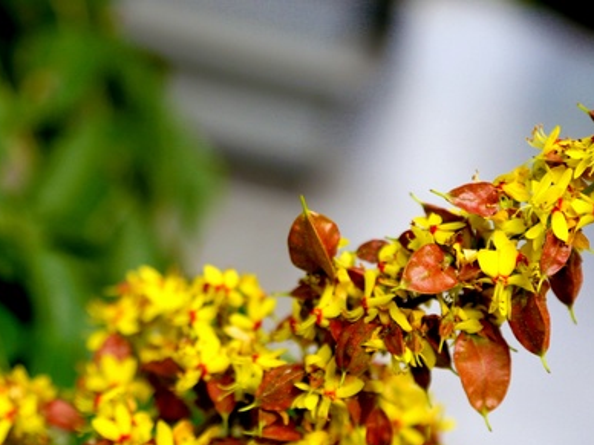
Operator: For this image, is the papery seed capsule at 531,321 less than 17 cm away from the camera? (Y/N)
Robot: N
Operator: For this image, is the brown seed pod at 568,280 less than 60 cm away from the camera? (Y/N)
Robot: Y
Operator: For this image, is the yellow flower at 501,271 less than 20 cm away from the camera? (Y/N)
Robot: N
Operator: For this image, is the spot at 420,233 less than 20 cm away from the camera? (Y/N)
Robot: N
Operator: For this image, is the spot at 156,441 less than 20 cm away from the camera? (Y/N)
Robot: N
